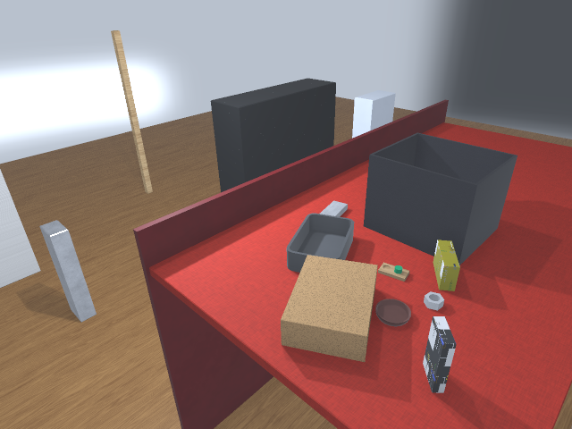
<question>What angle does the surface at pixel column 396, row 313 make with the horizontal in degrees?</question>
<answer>0</answer>
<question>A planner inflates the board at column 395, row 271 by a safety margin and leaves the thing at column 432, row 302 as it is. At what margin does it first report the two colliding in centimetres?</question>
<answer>7.7</answer>
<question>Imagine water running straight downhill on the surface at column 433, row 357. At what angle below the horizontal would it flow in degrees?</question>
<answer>90</answer>
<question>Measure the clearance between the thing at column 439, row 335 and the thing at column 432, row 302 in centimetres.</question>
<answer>16.2</answer>
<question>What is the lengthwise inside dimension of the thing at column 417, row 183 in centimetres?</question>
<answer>29.6</answer>
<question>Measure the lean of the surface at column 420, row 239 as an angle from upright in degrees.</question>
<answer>0</answer>
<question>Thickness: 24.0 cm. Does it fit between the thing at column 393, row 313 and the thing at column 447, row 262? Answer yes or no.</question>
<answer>No.</answer>
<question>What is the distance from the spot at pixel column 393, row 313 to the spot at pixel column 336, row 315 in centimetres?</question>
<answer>17.8</answer>
